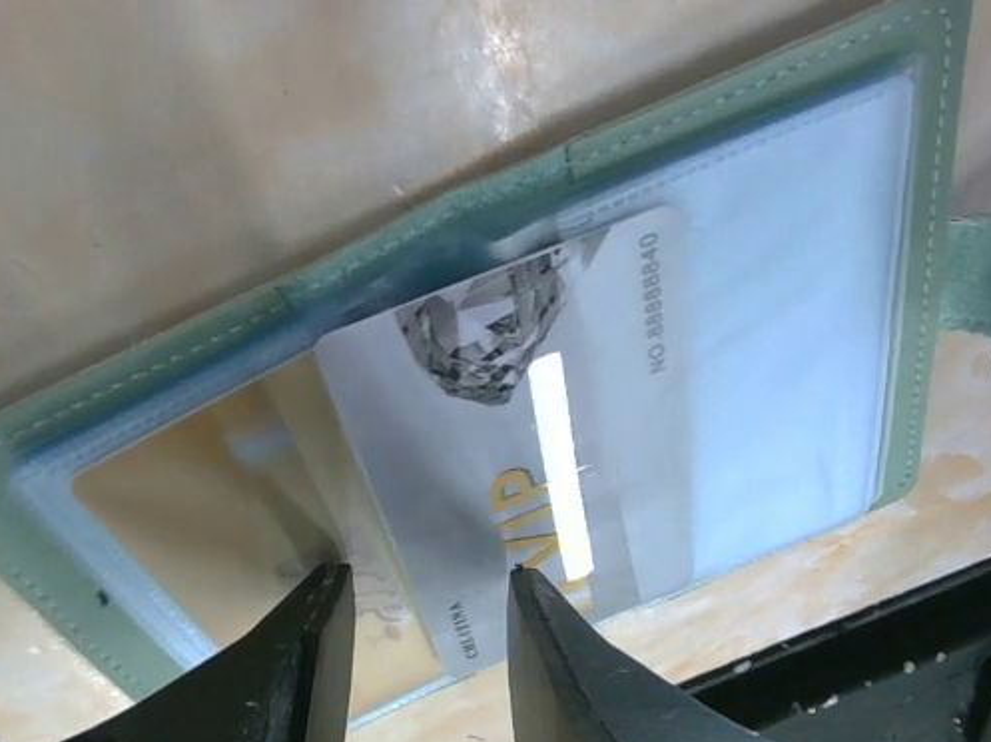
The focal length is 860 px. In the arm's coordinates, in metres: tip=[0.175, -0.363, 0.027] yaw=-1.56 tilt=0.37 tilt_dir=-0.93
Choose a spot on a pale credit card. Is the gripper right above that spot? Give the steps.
Pale credit card: pixel (511, 389)
Going straight down, the gripper lands at: (412, 566)
Error right in the picture: about 0.016 m
Error up in the picture: about 0.034 m
Picture right, in the arm's axes = (cos(yaw), sin(yaw)) = (cos(-1.56), sin(-1.56)) = (0.011, -1.000)
Picture up, in the arm's axes = (-sin(yaw), cos(yaw)) = (1.000, 0.011)
Move = error right * picture right + error up * picture up = 0.016 * (0.011, -1.000) + 0.034 * (1.000, 0.011) = (0.034, -0.016) m
Goal = tip + move = (0.175, -0.363) + (0.034, -0.016) = (0.209, -0.379) m
Distance to move = sqrt(0.034^2 + (-0.016)^2) = 0.038 m
Lined up (within 0.02 m)? 0.038 >= 0.02, so no
